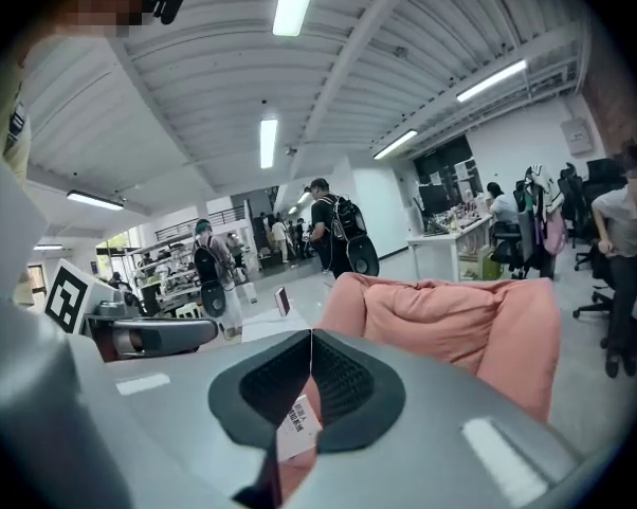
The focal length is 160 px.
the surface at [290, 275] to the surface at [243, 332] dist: 9.7 feet
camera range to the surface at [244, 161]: 9.0 feet
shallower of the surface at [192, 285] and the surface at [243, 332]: the surface at [243, 332]
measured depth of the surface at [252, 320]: 4.5 feet
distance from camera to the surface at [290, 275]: 13.5 feet
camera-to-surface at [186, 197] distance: 10.3 feet
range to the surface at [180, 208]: 10.2 feet
